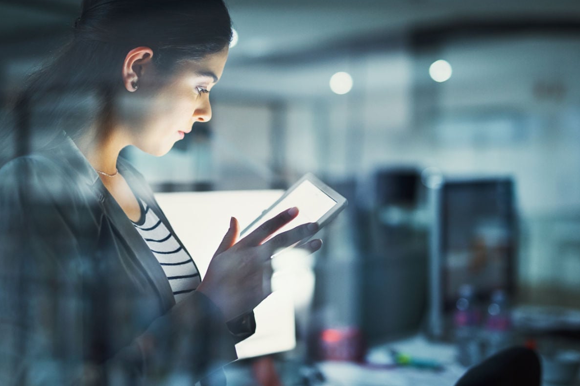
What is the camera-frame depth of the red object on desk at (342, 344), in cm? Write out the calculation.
Opposite edges: (320, 344), (364, 344)
Actual size across the view ~ 11.5 cm
Apparent size = 364 - 320 = 44 px
Focal length ~ 620 px
Distance = focal length * actual size / apparent size = 620 * 11.5 / 44 = 162.0 cm
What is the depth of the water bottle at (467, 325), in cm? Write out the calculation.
Opposite edges: (467, 284), (467, 367)
Actual size across the view ~ 25.4 cm
Apparent size = 367 - 284 = 83 px
Distance = focal length * actual size / apparent size = 620 * 25.4 / 83 = 189.7 cm
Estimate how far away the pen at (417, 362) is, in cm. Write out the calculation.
Opposite edges: (390, 355), (443, 369)
Actual size across the view ~ 14.1 cm
Apparent size = sqrt((443 - 390)**2 + (369 - 355)**2) = 55 px
Distance = focal length * actual size / apparent size = 620 * 14.1 / 55 = 158.9 cm
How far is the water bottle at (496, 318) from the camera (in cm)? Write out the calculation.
Opposite edges: (495, 289), (498, 351)
Actual size across the view ~ 20.2 cm
Apparent size = sqrt((498 - 495)**2 + (351 - 289)**2) = 62 px
Distance = focal length * actual size / apparent size = 620 * 20.2 / 62 = 202.0 cm
